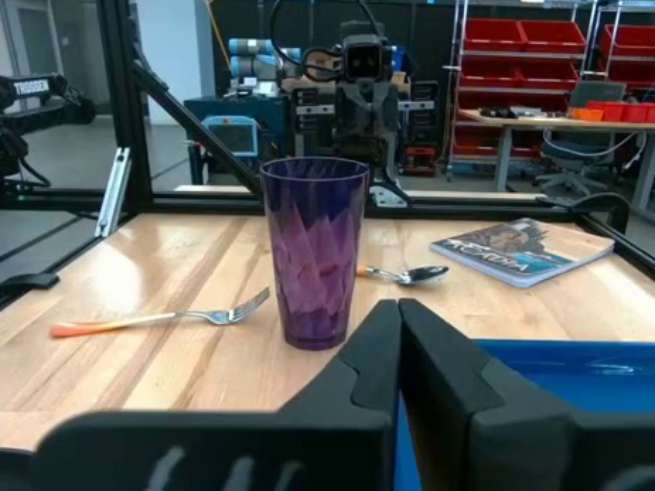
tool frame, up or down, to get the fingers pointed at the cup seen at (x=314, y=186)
down
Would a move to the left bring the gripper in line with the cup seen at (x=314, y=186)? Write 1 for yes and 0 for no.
1
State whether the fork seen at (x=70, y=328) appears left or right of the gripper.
left
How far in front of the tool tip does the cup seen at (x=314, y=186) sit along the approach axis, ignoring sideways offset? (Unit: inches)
9.3 inches
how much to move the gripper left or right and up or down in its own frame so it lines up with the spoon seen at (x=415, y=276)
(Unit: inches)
right 2.5 inches, down 6.6 inches
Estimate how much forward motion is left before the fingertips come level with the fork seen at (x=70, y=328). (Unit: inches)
10.4 inches
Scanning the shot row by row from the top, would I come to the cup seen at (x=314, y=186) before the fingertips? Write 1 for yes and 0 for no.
1
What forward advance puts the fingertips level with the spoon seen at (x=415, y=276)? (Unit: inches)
14.9 inches
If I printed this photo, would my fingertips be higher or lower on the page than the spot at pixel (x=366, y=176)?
lower
